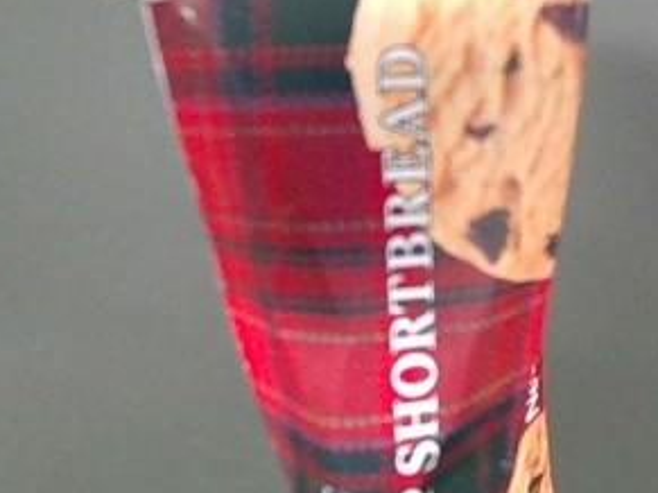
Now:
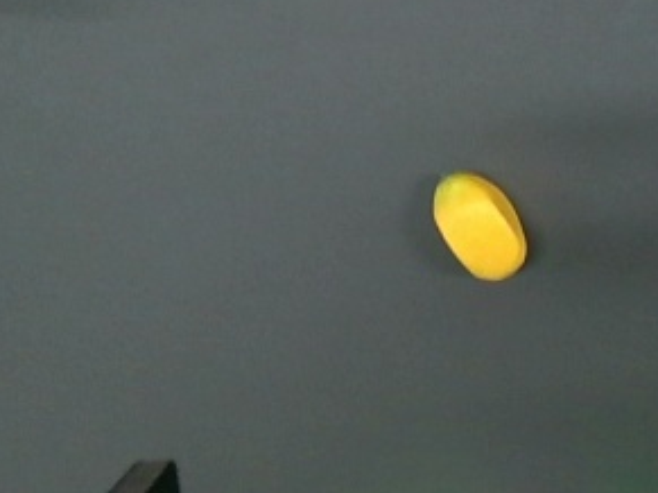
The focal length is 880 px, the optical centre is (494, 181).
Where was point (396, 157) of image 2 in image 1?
hidden
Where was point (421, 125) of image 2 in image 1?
hidden
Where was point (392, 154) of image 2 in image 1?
hidden
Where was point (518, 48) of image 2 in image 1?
hidden
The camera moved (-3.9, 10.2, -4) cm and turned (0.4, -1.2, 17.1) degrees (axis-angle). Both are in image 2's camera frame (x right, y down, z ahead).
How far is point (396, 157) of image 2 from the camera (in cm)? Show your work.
In image 1: hidden, so can't triangulate
Estimated depth ≈ 65.9 cm
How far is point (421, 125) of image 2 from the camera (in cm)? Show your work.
In image 1: hidden, so can't triangulate
Estimated depth ≈ 65.0 cm
